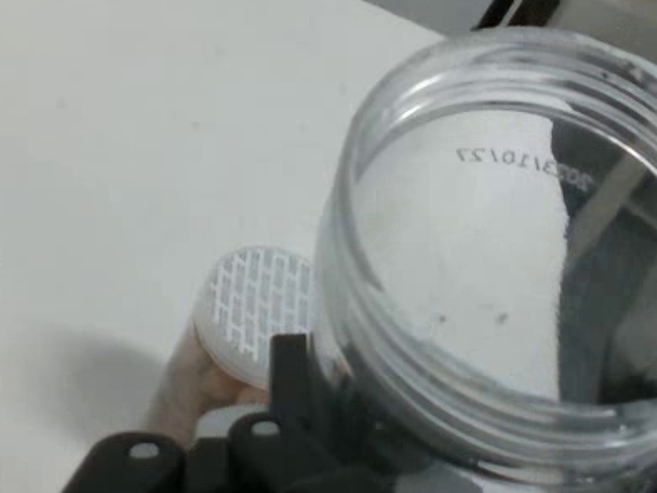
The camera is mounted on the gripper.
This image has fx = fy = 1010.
Prompt: Give me the difference in range between the spot at pixel (121, 213) and the spot at pixel (519, 59), the first being farther. Give it in millimetres. A rough figure will do. Tell me briefly.
Response: Close to 403 millimetres.

Prompt: Give me the difference in range between the spot at pixel (69, 199) and the white lid at (254, 310), the first being farther. Give it in millimetres. A rough figure will do. Tell me briefly.
Response: Close to 158 millimetres.

Prompt: Give me the difference in range between the spot at pixel (353, 19) and the spot at pixel (193, 338), the first being farther. Give it in millimetres. A rough figure will do. Tell me briefly.
Response: Close to 374 millimetres.

Prompt: Give me the difference in range between the spot at pixel (656, 55) and the spot at pixel (149, 12), the first being farther. Give it in millimetres. A rough figure will do. Tell me briefly.
Response: Close to 517 millimetres.

Prompt: What's the length of the vector from the white lid at (254, 310) to the spot at pixel (149, 12)? Give it in millimetres. A rough figure will do. Tell me briefly.
Response: 362 millimetres or so.

Prompt: what's the real distance the spot at pixel (121, 213) to the spot at pixel (353, 19)
Give it in millimetres. A rough figure will do. Tell me briefly.
Response: Best guess: 304 millimetres.

